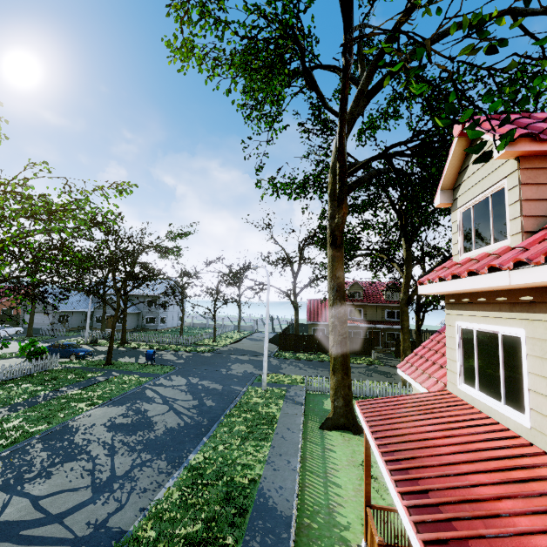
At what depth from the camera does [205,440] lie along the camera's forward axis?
12.0 meters

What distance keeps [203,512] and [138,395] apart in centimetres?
1128

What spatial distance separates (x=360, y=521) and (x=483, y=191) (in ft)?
28.5

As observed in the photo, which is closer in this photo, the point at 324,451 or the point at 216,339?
the point at 324,451

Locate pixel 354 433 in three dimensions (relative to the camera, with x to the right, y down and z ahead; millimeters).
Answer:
(3677, 7218, 12609)

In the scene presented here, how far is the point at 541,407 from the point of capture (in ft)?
12.5

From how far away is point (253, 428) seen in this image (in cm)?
1301

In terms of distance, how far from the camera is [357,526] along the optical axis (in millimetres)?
7361

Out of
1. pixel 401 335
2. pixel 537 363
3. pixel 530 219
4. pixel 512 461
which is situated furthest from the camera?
pixel 401 335

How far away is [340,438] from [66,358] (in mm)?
26358

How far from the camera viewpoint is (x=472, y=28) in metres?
4.92

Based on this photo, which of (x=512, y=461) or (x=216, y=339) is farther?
(x=216, y=339)

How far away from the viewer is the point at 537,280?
332 cm

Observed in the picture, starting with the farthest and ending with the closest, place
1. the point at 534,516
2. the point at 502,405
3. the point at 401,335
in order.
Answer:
the point at 401,335, the point at 502,405, the point at 534,516

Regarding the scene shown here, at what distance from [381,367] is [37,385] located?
1101 inches

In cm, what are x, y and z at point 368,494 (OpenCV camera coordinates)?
(211, 493, 624)

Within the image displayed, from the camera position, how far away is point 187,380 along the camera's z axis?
20685 millimetres

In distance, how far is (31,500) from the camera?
8.01 metres

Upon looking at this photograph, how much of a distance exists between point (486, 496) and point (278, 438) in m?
10.4

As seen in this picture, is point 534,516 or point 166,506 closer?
point 534,516

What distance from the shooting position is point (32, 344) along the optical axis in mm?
20595

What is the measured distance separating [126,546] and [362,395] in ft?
49.1

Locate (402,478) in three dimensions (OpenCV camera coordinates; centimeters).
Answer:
(168, 267, 364)
